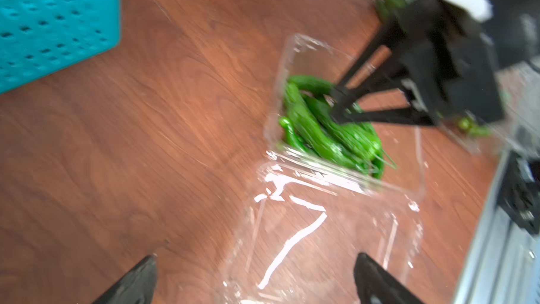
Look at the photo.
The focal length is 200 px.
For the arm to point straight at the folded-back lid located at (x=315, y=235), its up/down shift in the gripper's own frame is 8.7 cm down.
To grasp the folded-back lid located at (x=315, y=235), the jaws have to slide right.
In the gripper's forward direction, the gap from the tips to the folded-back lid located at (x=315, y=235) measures 8.5 cm.
